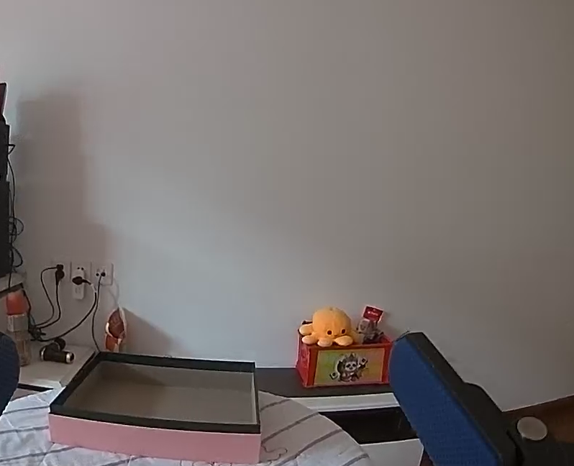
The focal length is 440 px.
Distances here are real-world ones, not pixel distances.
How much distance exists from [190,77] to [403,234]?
3.422ft

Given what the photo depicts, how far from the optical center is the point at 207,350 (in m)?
1.658

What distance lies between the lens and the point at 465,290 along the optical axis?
5.993 ft

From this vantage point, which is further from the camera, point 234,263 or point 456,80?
point 456,80

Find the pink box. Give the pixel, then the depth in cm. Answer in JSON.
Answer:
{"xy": [152, 408], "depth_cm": 63.8}

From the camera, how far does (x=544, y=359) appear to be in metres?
1.934

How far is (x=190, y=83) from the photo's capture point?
1.607 meters

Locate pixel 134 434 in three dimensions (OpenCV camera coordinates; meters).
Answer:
(-0.183, 0.261, 0.500)

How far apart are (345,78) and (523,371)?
1618 millimetres

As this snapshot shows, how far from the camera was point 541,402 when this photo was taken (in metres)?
1.955

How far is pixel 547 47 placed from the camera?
1.881 meters

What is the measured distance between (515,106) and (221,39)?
1.380 metres

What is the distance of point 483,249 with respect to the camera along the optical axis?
1.834 meters

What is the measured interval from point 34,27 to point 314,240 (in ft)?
4.775

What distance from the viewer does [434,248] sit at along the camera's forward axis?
1.792m

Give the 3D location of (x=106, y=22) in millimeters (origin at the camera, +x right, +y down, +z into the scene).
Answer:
(-703, -855, 1540)

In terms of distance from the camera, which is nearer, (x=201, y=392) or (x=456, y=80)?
(x=201, y=392)
